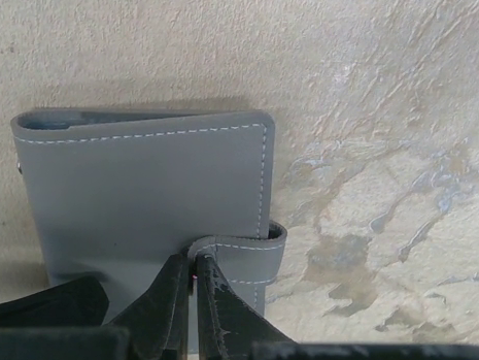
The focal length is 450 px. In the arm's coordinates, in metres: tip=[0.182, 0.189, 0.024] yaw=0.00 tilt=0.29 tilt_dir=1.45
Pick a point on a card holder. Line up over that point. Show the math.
Card holder: at (147, 181)
Spot straight below the gripper: (192, 233)
Gap right in the picture: about -0.014 m
Gap up in the picture: about 0.029 m
Picture right, in the arm's axes = (cos(yaw), sin(yaw)) = (cos(0.00), sin(0.00)) = (1.000, 0.000)
Picture up, in the arm's axes = (-sin(yaw), cos(yaw)) = (0.000, 1.000)
Move = gap right * picture right + gap up * picture up = -0.014 * (1.000, 0.000) + 0.029 * (0.000, 1.000) = (-0.014, 0.029) m
Goal = tip + move = (0.182, 0.189) + (-0.014, 0.029) = (0.168, 0.218) m
Distance to move = sqrt((-0.014)^2 + 0.029^2) = 0.032 m
Already lined up (within 0.02 m)? 0.032 >= 0.02, so no
